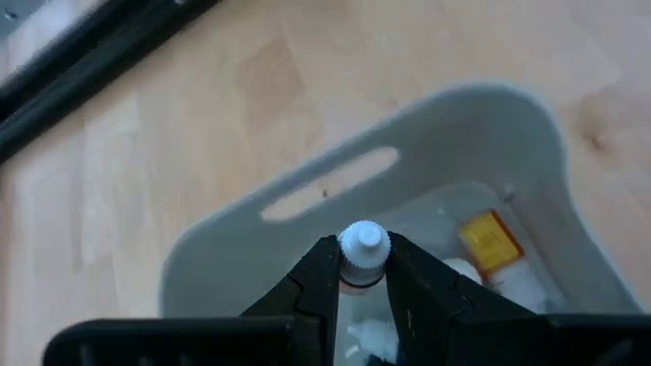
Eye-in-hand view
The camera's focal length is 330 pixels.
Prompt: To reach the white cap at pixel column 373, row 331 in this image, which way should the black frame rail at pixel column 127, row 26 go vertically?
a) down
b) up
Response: a

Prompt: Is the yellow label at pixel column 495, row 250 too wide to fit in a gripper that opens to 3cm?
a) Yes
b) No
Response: b

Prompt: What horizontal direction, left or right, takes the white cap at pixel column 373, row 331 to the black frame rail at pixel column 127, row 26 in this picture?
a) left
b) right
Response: a

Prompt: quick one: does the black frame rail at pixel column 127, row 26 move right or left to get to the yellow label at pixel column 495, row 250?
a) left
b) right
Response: b

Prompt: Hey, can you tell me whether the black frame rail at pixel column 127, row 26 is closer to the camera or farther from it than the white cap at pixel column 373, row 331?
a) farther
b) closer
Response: a

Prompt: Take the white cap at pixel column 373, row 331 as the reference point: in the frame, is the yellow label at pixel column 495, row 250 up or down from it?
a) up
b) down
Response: a

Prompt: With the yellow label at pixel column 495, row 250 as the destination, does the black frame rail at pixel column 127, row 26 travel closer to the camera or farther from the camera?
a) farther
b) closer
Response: b

